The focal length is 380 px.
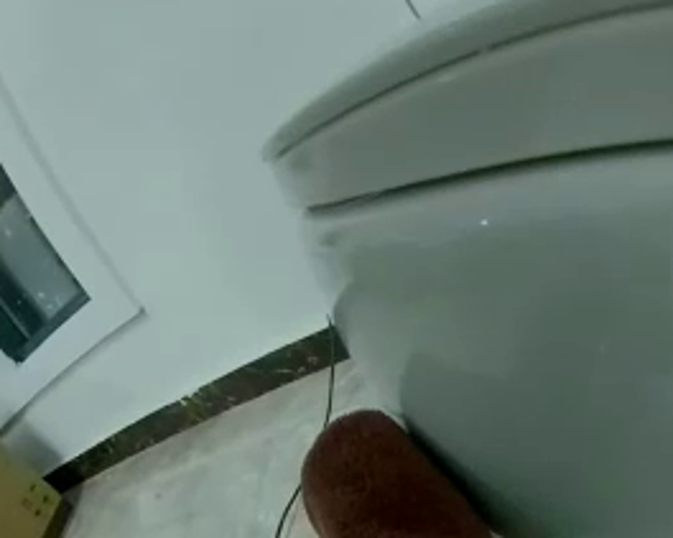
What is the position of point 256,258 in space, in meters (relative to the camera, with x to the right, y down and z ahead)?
(-0.177, -0.025, 0.915)

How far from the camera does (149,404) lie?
1078mm

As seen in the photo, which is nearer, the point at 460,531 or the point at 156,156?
the point at 460,531

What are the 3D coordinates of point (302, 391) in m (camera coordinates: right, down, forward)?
(-0.091, 0.284, 0.914)

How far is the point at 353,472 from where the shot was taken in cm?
9.5

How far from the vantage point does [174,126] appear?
869mm

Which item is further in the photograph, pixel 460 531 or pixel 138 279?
pixel 138 279

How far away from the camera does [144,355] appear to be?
1032mm

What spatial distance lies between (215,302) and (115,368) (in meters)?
0.389

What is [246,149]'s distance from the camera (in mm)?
859

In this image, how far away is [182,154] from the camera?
883mm

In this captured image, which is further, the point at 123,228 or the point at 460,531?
the point at 123,228

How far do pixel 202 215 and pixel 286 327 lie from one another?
31.1 cm

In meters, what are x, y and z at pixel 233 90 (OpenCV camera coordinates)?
(-0.214, -0.361, 0.831)

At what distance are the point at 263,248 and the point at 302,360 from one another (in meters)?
0.279

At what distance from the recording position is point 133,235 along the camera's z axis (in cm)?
95.0

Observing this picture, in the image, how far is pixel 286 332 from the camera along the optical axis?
95.0 cm

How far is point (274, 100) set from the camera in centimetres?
82.3

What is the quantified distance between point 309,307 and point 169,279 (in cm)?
34.4

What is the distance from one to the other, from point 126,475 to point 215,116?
1.002 m

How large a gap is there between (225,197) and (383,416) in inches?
33.41
